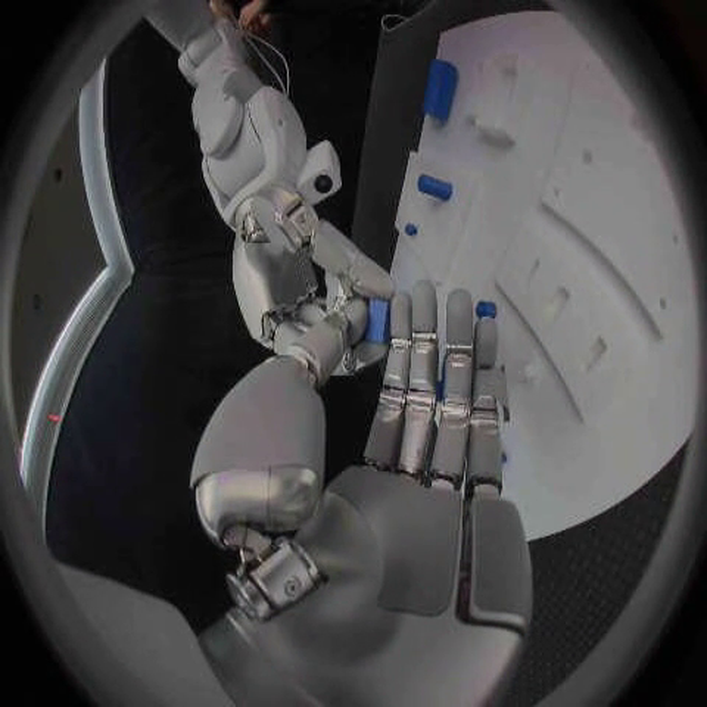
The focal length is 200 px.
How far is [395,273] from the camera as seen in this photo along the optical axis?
0.359m

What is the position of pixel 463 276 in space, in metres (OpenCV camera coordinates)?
(0.111, -0.065, 0.189)

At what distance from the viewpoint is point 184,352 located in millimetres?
777

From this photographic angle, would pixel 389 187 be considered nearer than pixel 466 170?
No

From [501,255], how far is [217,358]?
1.010 m

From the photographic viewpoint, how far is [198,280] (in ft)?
3.438

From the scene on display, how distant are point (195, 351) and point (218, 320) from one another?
185mm

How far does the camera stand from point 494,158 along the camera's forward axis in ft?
0.400

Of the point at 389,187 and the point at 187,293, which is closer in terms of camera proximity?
the point at 389,187

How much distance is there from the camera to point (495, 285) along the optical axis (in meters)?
0.149

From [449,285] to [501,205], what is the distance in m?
0.094

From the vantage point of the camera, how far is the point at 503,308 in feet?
0.473

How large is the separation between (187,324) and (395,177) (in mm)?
1137

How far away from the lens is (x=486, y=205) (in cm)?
14.3

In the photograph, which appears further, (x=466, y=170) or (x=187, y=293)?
(x=187, y=293)

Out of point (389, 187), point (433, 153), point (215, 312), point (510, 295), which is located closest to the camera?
point (510, 295)

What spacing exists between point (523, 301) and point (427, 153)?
21.3 centimetres

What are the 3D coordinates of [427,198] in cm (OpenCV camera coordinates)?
(8.8, -15.6, 21.5)

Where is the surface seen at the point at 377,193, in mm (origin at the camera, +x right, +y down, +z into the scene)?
(49, -305, 422)

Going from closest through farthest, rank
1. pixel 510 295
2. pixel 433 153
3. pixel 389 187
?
1. pixel 510 295
2. pixel 433 153
3. pixel 389 187

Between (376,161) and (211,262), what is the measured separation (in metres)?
1.320

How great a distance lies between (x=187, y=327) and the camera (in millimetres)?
856

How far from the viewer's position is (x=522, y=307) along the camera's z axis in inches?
4.72
